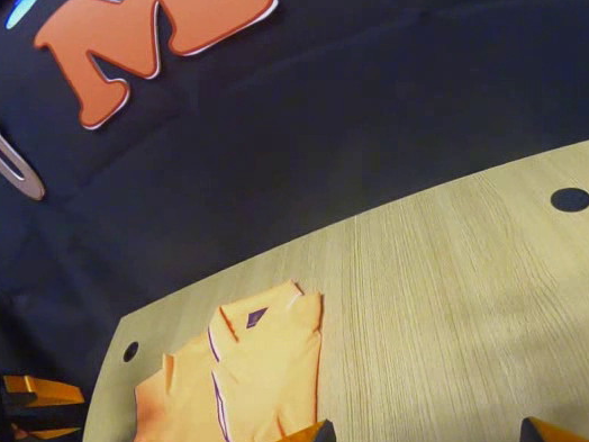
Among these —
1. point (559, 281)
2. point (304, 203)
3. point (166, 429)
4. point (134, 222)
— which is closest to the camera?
point (559, 281)

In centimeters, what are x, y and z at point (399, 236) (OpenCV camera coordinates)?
(14.6, 2.4, 48.6)

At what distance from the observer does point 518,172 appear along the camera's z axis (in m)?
0.455

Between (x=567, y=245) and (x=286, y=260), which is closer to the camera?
(x=567, y=245)

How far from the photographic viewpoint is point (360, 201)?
569mm

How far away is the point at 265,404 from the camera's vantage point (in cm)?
36.3

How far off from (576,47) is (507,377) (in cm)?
47.6

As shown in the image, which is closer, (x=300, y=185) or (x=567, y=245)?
(x=567, y=245)

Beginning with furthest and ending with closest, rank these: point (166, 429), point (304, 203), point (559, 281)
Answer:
point (304, 203) > point (166, 429) > point (559, 281)

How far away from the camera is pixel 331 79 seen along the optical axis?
0.437 meters

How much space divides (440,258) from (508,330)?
0.487 feet

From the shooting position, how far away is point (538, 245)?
330 mm

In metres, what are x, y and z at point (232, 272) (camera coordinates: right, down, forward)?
(-0.122, 0.106, 0.681)

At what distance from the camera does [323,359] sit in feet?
1.256

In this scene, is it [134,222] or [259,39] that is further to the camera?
[134,222]

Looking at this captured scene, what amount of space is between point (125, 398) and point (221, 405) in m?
0.325

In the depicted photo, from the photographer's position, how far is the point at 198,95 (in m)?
0.471

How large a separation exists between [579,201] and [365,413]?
377mm

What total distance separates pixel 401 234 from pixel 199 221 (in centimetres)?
35.0

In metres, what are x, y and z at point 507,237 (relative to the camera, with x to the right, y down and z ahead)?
(0.246, 0.017, 0.368)

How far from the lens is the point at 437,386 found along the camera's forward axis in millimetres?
271

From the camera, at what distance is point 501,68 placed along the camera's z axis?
14.89 inches

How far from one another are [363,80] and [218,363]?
467mm
